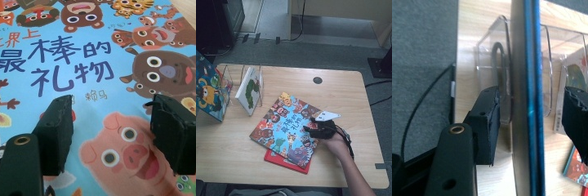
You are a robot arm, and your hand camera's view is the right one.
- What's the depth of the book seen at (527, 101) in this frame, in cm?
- Roughly 7.4cm.
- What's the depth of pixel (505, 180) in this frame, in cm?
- Roughly 37.0cm.
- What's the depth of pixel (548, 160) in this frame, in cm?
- Roughly 40.6cm.
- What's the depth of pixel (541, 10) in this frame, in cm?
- Roughly 41.3cm.
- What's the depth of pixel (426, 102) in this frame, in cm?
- Roughly 94.2cm.
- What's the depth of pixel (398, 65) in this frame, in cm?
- Roughly 91.0cm.
